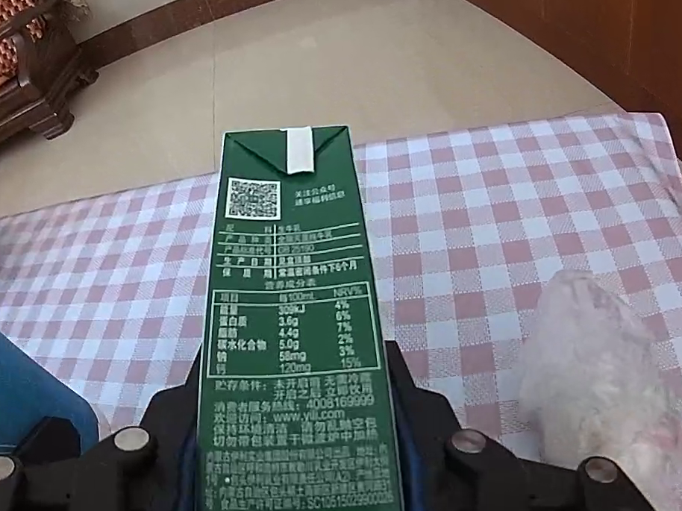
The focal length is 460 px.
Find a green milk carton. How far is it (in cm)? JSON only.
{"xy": [292, 377], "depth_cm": 8.8}
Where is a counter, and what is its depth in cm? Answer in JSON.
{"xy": [516, 212], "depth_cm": 23.0}
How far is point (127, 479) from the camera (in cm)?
6.7
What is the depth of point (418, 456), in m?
0.074
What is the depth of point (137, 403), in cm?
21.8
